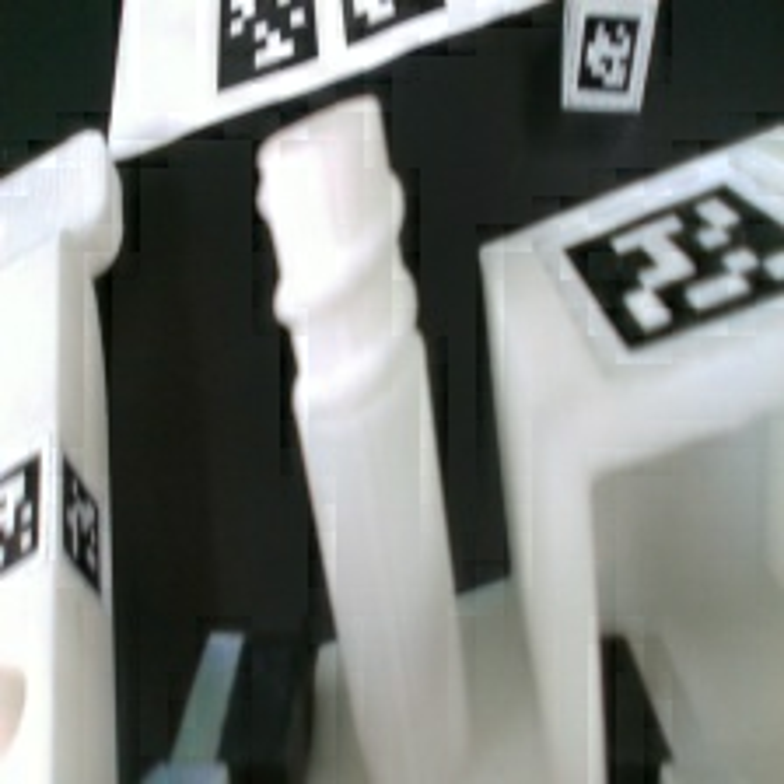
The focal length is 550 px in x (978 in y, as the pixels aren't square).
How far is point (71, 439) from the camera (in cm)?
17.6
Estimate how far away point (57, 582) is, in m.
0.152
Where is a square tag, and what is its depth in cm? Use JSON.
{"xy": [257, 40], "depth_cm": 26.8}
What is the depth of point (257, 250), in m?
0.223
